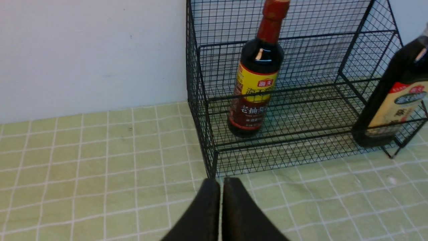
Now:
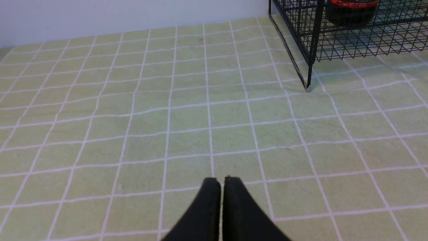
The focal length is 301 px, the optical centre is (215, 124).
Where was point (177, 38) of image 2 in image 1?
[109, 127]
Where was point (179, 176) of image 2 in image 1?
out of view
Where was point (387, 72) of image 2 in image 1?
[268, 172]
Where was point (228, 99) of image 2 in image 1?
[152, 202]
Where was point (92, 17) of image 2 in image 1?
[27, 107]
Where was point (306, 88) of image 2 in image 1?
hidden
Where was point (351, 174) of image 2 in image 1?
out of view
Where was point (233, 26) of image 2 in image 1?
[158, 113]
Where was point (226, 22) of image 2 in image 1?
[152, 108]
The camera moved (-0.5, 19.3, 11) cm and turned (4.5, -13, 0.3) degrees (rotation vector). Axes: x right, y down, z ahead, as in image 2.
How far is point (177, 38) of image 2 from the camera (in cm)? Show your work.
Same point in image 1: (109, 127)
Lens distortion: small
Without the rotation = (109, 127) rotated by (-4.5, 13, -0.3) degrees = (181, 150)
Parallax in y = 150 − 38 = 112 px
Pixels from centre = 150 − 124 = 26 px
Depth = (focal length × move down − pixels from centre × move ahead) ÷ parallax = (301 × 19.3 − 26 × 11) ÷ 112 = (5809.3 − 286) ÷ 112 = 5523.3 ÷ 112 = 49.3 cm
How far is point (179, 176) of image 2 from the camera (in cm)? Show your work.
Same point in image 1: out of view, so can't triangulate
Depth ≈ 28.7 cm
